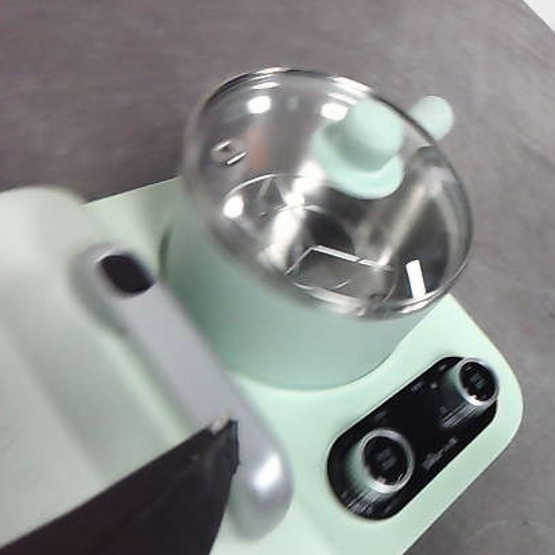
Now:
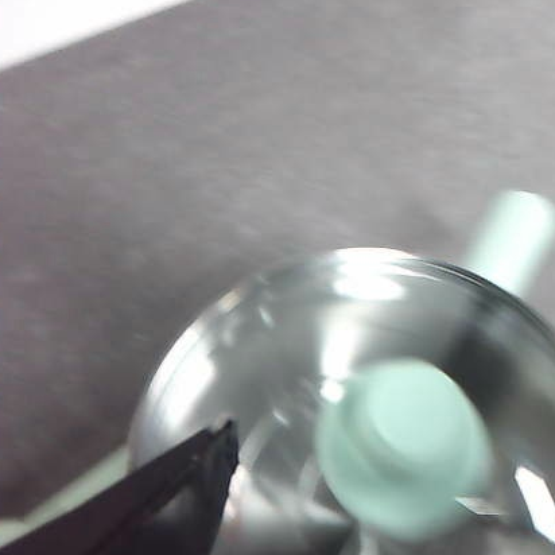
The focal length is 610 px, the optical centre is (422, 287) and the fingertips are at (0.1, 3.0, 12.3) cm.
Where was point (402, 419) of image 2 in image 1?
[375, 127]
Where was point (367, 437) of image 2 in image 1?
[350, 134]
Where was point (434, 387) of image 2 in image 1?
[393, 122]
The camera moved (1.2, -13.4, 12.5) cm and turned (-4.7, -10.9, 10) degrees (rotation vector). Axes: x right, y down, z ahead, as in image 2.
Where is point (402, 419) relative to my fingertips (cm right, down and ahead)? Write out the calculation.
In image 1: (375, 127)
Lens distortion: small
With the camera's turn undone = (375, 127) rotated by (4.7, 10.9, -10) degrees = (459, 73)
Shift in y = 73 − 419 = -346 px
Pixels from centre = 73 − 287 = -214 px
Depth = (focal length × move down − pixels from centre × move ahead) / shift = (610 × (-13.4) − (-214) × 12.5) / (-346) = (-8174 − (-2675)) / (-346) = -5499 / (-346) = 15.9 cm
Right of the camera = (x − centre x) × depth / focal length = (402 − 422) × 15.9 / 610 = -0.5 cm
Down from the camera = (y − centre y) × depth / focal length = (419 − 287) × 15.9 / 610 = 3.4 cm
From the fingertips = (right, down, depth) − fingertips = (-0.5, 3.4, 15.9) − (0.1, 3.0, 12.3) = (-0.6, 0.4, 3.6) cm
Is that point where the fingertips would close? no
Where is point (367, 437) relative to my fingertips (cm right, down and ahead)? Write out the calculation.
In image 1: (350, 134)
Lens distortion: small
With the camera's turn undone = (350, 134) rotated by (4.7, 10.9, -10) degrees = (435, 86)
Shift in y = 86 − 437 = -351 px
Pixels from centre = 86 − 287 = -201 px
Depth = (focal length × move down − pixels from centre × move ahead) / shift = (610 × (-13.4) − (-201) × 12.5) / (-351) = (-8174 − (-2512.5)) / (-351) = -5661.5 / (-351) = 16.1 cm
Right of the camera = (x − centre x) × depth / focal length = (367 − 422) × 16.1 / 610 = -1.5 cm
Down from the camera = (y − centre y) × depth / focal length = (437 − 287) × 16.1 / 610 = 4.0 cm
From the fingertips = (right, down, depth) − fingertips = (-1.5, 4.0, 16.1) − (0.1, 3.0, 12.3) = (-1.6, 1.0, 3.8) cm
Is that point where the fingertips would close? no
